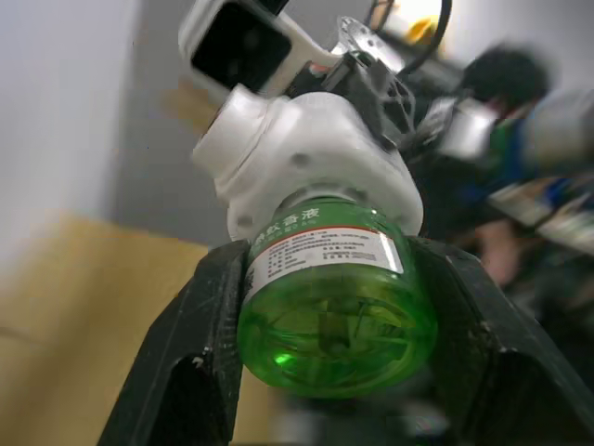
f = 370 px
### How wide should I open the fingers to get around the green liquid bottle located at (339, 324), in cm? Tell me briefly.
3.8 cm wide.

### How far back from the lens is the printed label located at (329, 245), in cm? Tell me briefly.
Looks like 7.2 cm.

### How far away does the green liquid bottle located at (339, 324) sit from the point where this was shot, in cm? Tell me briefly.
The camera is 7.4 cm from the green liquid bottle located at (339, 324).

